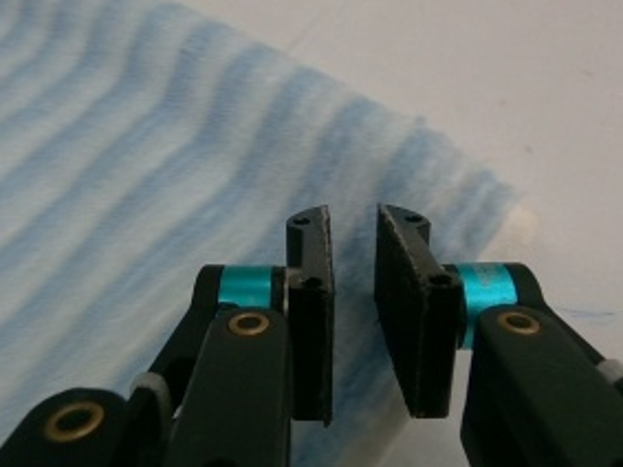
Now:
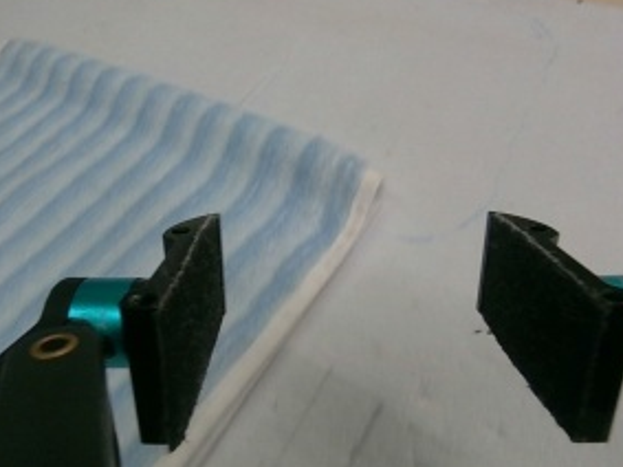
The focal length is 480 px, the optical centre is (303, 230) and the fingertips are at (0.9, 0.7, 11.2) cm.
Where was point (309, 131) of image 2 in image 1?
[404, 109]
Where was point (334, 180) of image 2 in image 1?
[448, 202]
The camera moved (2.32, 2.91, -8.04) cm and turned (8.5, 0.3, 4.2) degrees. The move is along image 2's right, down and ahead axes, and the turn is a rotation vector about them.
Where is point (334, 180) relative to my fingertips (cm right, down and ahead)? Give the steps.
In image 1: (448, 202)
Lens distortion: small
Without the rotation = (448, 202) rotated by (-8.5, -0.3, -4.2) degrees = (446, 263)
Parallax in x = 446 - 334 = 112 px
Pixels from centre = 446 - 303 = 143 px
Depth = (focal length × move right - pixels from centre × move ahead) / parallax = (480 × 2.32 - 143 × (-8.04)) / 112 = (1113.6 - (-1149.72)) / 112 = 2263.32 / 112 = 20.2 cm
Right of the camera = (x - centre x) × depth / focal length = (334 - 303) × 20.2 / 480 = 1.3 cm
Down from the camera = (y - centre y) × depth / focal length = (180 - 230) × 20.2 / 480 = -2.1 cm
From the fingertips = (right, down, depth) - fingertips = (1.3, -2.1, 20.2) - (0.9, 0.7, 11.2) = (0.4, -2.8, 9.0) cm
Between the fingers? no
